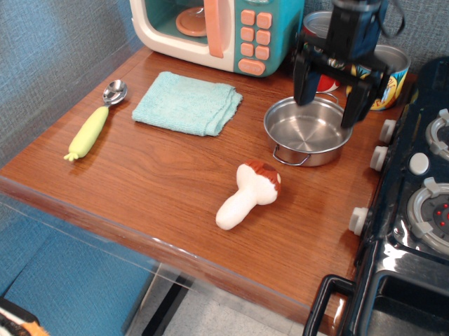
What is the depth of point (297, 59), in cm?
42.9
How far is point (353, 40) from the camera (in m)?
0.368
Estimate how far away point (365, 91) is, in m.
0.377
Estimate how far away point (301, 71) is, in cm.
42.0
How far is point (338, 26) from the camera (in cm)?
37.3
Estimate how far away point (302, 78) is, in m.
0.422
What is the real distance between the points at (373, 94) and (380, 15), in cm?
7.0
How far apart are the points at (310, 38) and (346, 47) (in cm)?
4.9
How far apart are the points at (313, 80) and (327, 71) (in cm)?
2.8
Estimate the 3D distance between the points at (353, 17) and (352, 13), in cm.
0.8
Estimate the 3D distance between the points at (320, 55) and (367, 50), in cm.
4.8
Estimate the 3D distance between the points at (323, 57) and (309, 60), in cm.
1.8
